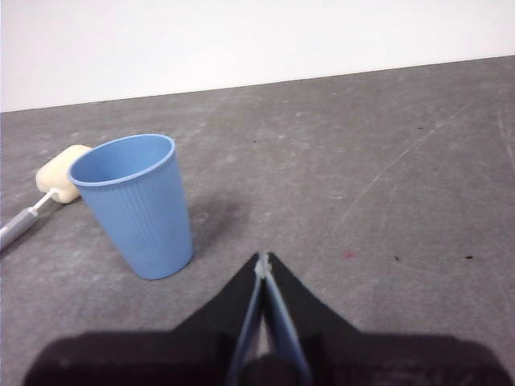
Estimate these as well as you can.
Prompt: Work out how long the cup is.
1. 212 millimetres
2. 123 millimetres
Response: 2. 123 millimetres

